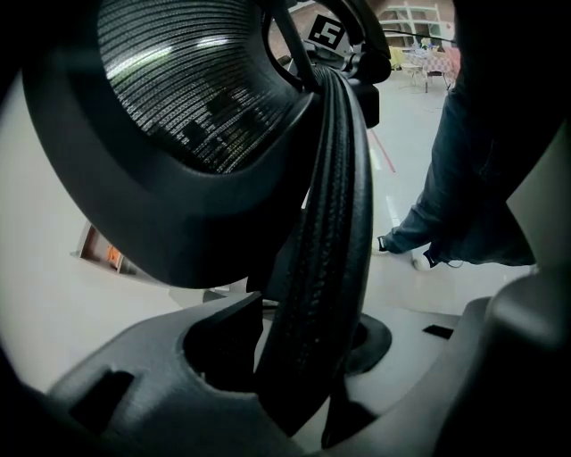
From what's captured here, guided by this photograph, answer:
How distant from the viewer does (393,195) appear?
0.980m

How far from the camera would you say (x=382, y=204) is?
99.0cm

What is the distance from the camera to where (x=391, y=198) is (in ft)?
3.207
